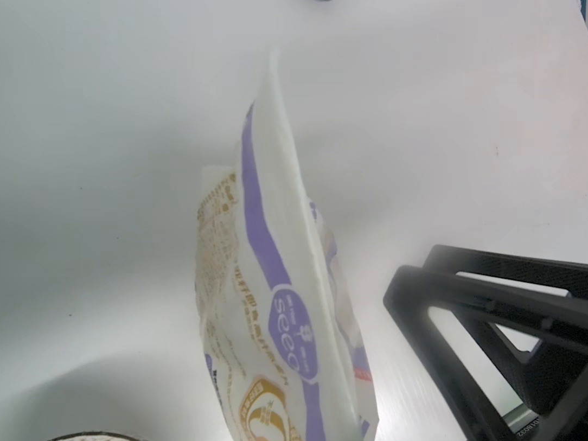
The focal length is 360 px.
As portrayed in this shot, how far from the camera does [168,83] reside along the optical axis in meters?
0.32

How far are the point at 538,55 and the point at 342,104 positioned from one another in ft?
0.78

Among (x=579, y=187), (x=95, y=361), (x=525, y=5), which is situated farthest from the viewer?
(x=525, y=5)

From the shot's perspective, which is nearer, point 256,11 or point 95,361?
point 95,361

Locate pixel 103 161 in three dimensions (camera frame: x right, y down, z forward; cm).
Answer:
(-13.7, -3.9, 30.5)

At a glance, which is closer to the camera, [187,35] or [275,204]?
[275,204]

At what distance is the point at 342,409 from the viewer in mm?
93

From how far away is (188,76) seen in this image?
325 mm

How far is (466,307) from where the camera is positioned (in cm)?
10.1

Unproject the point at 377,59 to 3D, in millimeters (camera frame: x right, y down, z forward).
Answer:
(81, -141, 349)

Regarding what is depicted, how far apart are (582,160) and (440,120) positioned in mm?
175

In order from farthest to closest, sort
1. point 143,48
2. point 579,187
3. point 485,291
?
point 579,187 > point 143,48 > point 485,291

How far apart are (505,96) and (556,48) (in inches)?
3.80

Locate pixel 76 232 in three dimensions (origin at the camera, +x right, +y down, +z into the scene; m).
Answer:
(-0.151, 0.010, 0.293)

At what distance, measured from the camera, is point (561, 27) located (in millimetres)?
385

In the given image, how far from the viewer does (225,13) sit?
1.113 ft

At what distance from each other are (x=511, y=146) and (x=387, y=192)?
14.9 centimetres

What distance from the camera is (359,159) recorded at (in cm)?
32.8

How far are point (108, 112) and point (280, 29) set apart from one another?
0.15 meters

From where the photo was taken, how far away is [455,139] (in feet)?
1.12

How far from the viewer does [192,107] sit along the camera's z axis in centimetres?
32.0

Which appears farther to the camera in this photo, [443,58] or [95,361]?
[443,58]

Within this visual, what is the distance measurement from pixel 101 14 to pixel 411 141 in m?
0.27
